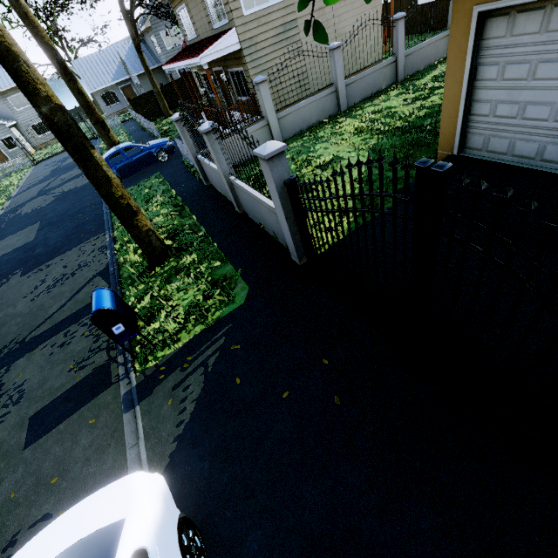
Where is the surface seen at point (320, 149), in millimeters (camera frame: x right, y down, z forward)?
(1468, -4590, 9891)

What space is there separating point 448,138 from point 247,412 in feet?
23.4

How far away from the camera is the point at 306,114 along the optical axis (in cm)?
1154

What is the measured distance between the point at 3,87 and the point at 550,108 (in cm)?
4817

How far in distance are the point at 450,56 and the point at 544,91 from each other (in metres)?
1.83

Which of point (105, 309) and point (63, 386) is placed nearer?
point (105, 309)

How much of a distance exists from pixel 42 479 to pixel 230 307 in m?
4.01

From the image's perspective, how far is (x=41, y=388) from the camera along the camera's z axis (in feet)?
19.2

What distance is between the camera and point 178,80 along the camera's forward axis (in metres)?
25.4

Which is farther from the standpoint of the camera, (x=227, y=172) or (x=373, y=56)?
(x=373, y=56)

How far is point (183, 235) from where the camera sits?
8602mm

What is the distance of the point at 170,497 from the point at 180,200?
368 inches

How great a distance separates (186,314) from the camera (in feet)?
20.0

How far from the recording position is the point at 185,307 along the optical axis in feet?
20.4

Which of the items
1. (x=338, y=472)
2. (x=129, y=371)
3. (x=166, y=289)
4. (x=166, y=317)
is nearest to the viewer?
(x=338, y=472)

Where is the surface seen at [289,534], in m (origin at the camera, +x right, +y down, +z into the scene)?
(0.12, 2.81, 3.06)

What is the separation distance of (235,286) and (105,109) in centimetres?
4418

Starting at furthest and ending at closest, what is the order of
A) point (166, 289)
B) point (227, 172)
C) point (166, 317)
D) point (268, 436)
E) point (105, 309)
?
point (227, 172)
point (166, 289)
point (166, 317)
point (105, 309)
point (268, 436)

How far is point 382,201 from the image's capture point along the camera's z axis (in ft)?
9.86

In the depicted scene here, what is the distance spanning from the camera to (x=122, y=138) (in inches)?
956

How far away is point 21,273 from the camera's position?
10320 millimetres

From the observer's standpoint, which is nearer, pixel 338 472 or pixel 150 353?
pixel 338 472

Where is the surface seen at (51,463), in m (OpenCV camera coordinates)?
(-3.72, 3.02, 4.57)
